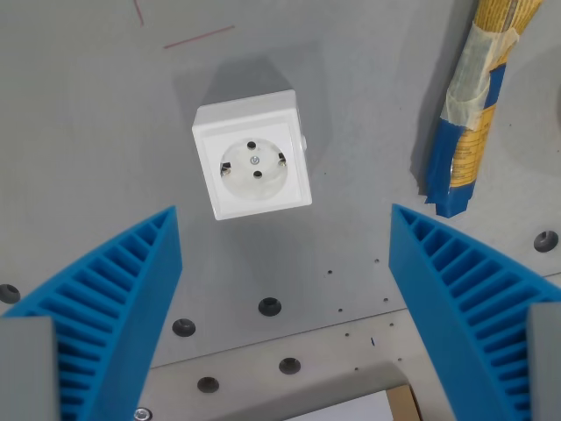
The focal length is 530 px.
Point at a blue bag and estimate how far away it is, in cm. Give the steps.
Pixel: (473, 114)
Edge pixels: (447, 92), (494, 109)
Apparent size = sqrt((494 - 447)**2 + (109 - 92)**2) = 50 px
Real size ~ 3.0 cm
Distance = focal length * real size / apparent size = 530 * 3.0 / 50 = 31.8 cm
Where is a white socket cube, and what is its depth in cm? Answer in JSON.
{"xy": [253, 158], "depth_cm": 32.8}
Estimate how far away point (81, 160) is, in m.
0.360
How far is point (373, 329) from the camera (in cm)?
42.7
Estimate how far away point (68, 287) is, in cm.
10.6
